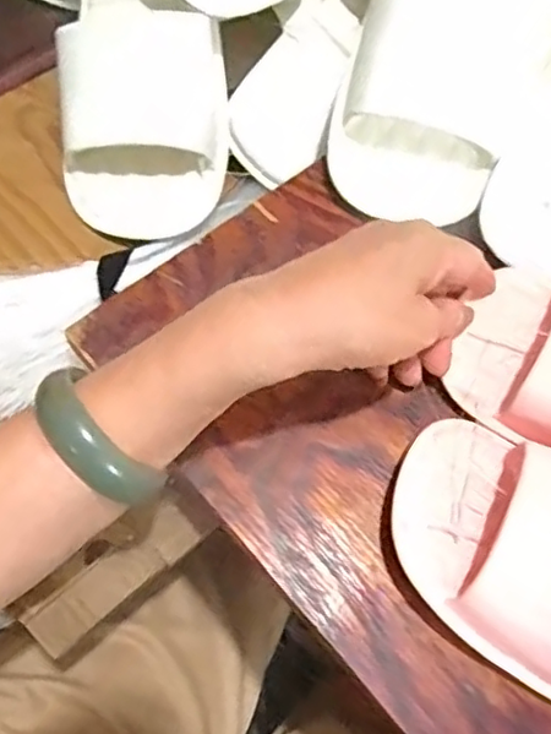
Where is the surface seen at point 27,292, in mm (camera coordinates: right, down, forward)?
(-140, -42, 420)

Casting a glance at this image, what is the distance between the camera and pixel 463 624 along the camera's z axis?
318 mm

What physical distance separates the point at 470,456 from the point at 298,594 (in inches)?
4.10

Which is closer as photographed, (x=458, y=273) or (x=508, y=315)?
(x=458, y=273)

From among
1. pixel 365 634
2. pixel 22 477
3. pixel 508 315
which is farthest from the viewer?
pixel 508 315

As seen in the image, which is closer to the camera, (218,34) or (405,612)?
(405,612)

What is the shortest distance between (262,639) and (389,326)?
31.6 cm

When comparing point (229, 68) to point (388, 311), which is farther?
point (229, 68)

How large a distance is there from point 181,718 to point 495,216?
0.356 metres

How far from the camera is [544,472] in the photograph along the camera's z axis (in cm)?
31.4

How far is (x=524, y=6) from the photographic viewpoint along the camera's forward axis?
0.422 m

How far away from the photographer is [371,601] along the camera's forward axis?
33.7 centimetres

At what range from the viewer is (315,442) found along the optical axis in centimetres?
35.7

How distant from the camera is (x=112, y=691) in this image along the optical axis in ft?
1.491

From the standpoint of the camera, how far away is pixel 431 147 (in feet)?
1.376

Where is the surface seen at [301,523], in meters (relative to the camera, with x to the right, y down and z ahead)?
(0.012, 0.073, 0.346)

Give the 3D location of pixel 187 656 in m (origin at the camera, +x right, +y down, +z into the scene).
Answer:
(-0.057, 0.189, 0.486)

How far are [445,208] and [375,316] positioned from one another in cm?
15.1

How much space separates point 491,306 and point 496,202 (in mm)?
63

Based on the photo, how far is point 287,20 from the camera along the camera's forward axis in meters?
0.461

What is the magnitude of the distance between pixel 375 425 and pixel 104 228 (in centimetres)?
20.7

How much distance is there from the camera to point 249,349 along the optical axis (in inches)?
11.17

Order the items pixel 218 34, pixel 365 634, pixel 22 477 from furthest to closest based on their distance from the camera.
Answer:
pixel 218 34
pixel 365 634
pixel 22 477
